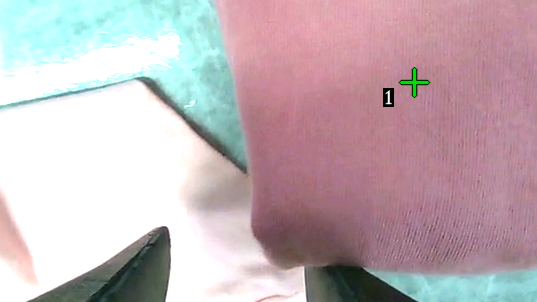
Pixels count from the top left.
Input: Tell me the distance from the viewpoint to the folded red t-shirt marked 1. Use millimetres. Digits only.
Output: 107
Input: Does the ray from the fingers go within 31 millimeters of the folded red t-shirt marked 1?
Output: no
